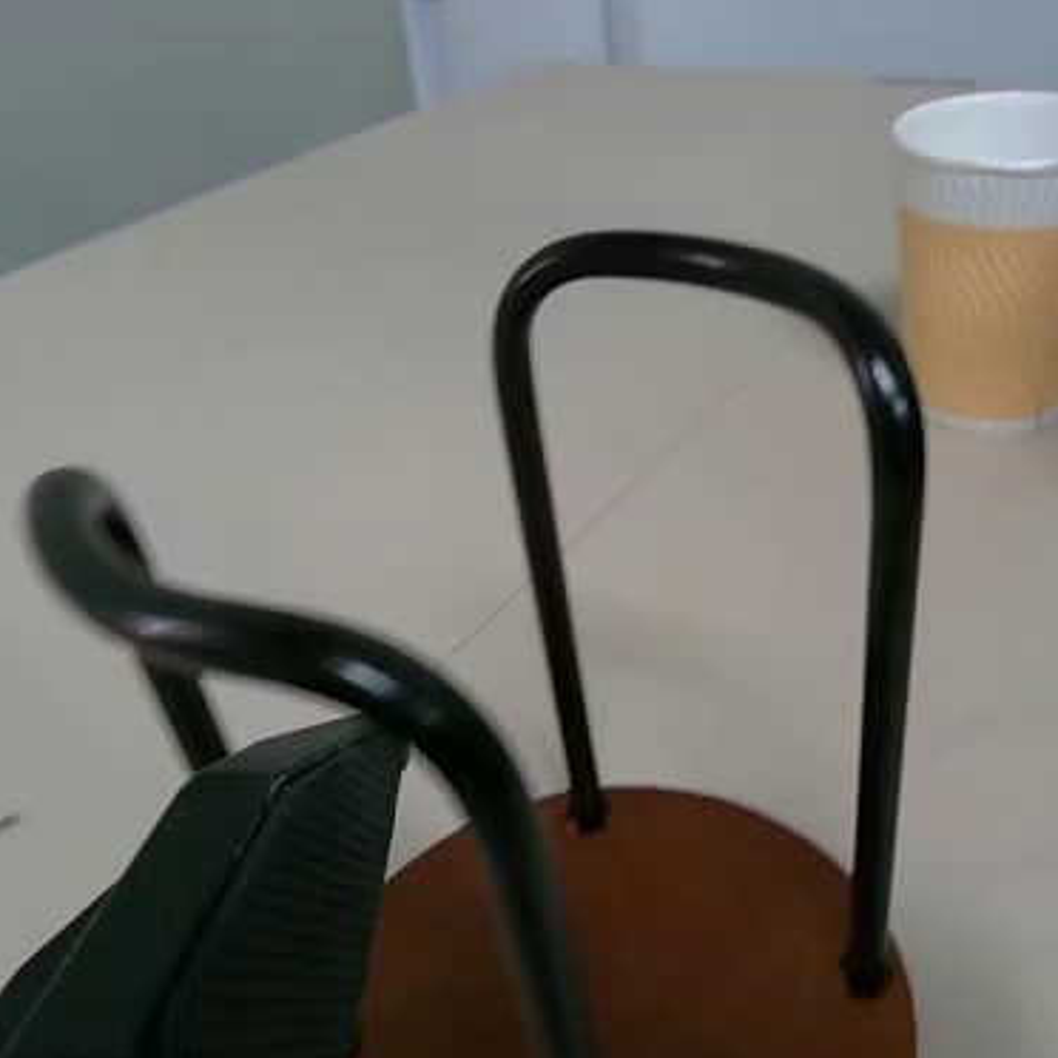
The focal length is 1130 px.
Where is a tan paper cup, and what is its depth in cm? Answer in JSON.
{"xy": [1013, 180], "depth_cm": 30.1}
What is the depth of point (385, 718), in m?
0.082
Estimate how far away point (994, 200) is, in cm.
30.6
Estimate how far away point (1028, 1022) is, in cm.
19.6
